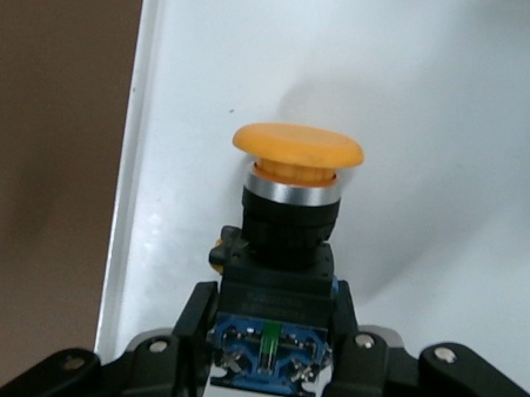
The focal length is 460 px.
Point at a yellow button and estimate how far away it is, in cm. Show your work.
Position in the image: (294, 154)
Edge pixels: (237, 146), (360, 163)
Apparent size = √((360 − 237)² + (163 − 146)²) = 124 px
Actual size ≈ 3.8 cm
Distance = focal length × actual size ÷ apparent size = 460 × 3.8 ÷ 124 = 14.1 cm
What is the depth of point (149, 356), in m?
0.111
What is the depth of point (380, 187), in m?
0.192
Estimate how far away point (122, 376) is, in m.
0.107
